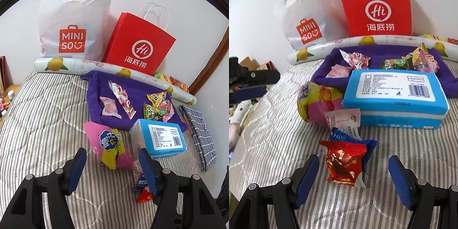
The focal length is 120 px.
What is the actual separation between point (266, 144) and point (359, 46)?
0.387 meters

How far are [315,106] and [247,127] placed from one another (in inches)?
10.91

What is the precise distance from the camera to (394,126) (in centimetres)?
18.7

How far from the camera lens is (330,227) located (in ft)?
0.369

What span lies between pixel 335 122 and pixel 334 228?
0.152m

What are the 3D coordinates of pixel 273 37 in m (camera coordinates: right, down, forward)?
(-0.412, -0.456, 0.534)

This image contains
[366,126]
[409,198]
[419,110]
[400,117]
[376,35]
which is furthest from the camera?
[376,35]

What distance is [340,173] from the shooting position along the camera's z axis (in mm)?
131

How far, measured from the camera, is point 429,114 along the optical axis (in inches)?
5.70

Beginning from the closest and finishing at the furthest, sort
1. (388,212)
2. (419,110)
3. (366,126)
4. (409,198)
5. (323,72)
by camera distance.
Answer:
(409,198) → (388,212) → (419,110) → (366,126) → (323,72)

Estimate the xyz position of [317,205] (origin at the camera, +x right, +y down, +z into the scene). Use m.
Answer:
(-0.040, 0.126, 0.137)

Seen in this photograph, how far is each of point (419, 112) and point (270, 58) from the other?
865mm

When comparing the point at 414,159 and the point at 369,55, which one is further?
the point at 369,55

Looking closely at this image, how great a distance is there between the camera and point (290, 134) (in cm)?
23.4

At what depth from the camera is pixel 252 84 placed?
0.341ft

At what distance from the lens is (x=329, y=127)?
179 mm

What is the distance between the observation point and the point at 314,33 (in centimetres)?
38.3

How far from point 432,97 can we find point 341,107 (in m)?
0.162

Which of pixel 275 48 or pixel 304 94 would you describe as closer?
pixel 304 94

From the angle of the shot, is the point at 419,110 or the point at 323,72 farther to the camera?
the point at 323,72

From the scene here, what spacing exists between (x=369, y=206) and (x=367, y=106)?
5.30 inches

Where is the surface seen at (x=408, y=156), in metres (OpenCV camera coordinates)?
(0.094, 0.059, 0.154)

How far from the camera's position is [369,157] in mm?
152
